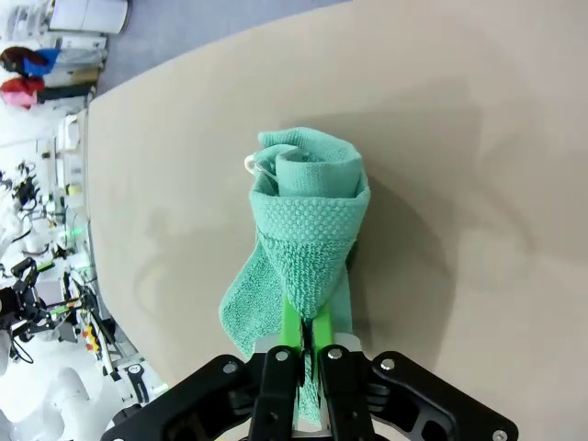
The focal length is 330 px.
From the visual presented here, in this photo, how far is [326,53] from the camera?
0.234 metres

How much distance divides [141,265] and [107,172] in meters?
0.254

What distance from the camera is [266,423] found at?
0.074 m

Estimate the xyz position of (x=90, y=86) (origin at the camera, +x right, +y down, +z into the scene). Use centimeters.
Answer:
(-296.7, -201.9, 388.5)

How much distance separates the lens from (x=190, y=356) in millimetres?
481

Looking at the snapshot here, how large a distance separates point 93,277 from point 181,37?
173.6cm

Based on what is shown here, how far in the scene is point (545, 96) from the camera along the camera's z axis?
138 millimetres

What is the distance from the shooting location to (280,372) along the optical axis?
0.306 feet

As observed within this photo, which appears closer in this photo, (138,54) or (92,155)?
(92,155)

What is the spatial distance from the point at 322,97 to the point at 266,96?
0.213ft

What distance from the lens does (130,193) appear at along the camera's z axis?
556 millimetres

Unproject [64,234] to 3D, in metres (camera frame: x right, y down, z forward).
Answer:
(-1.785, 0.066, 2.148)

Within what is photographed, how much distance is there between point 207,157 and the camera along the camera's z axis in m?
0.361

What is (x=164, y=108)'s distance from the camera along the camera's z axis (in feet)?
1.395

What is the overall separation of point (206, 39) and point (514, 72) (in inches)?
83.66

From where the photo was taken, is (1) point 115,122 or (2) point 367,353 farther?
(1) point 115,122

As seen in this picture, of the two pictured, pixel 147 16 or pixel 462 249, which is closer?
pixel 462 249

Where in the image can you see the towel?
(308, 231)
